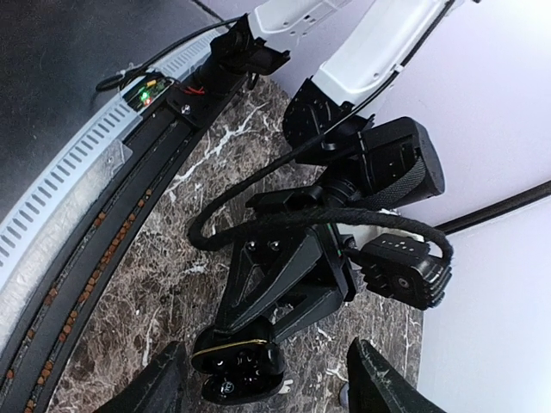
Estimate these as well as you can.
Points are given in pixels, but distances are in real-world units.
Straight-line distance, point (462, 374) to point (232, 359)?
68.5 centimetres
Is point (325, 328) nearer to the camera than point (232, 359), or the other way round?
Point (232, 359)
Point (352, 329): more than 120 centimetres from the lens or not?
No
Camera-wise, point (499, 348) or point (448, 256), which is closer?
Point (448, 256)
Point (462, 374) is how far from the camera?
51.8 centimetres
How far back from the lens is point (38, 313)?
20.8 centimetres
How far is point (352, 329) located from point (448, 256)?
39.4 centimetres
